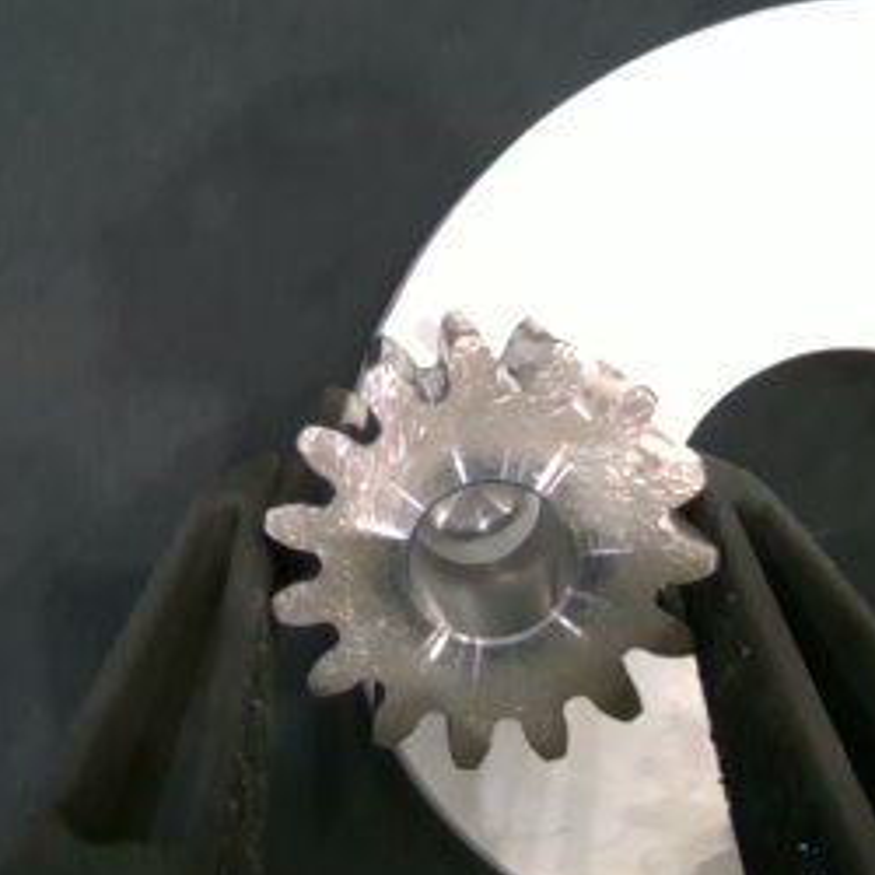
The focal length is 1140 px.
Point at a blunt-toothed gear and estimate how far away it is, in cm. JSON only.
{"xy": [442, 617], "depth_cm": 10.6}
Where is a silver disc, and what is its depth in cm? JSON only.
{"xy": [722, 222], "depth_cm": 14.6}
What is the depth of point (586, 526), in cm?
10.3
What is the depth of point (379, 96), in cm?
15.2
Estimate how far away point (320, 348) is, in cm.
16.0
